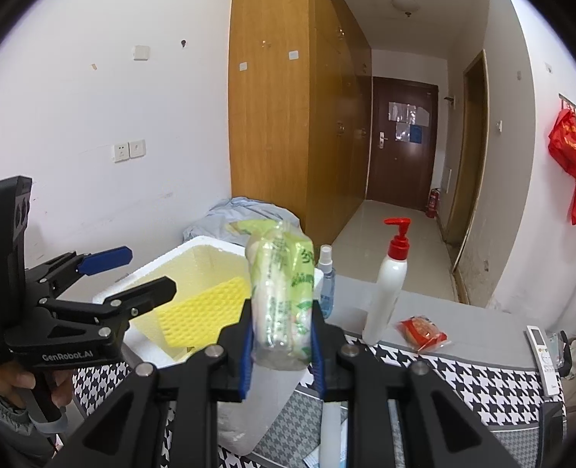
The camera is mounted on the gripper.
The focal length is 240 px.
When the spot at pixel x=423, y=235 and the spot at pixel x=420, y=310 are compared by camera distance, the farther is the spot at pixel x=423, y=235.
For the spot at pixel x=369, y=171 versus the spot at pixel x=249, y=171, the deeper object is the spot at pixel x=369, y=171.
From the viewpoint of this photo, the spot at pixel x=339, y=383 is 0.2 feet away.
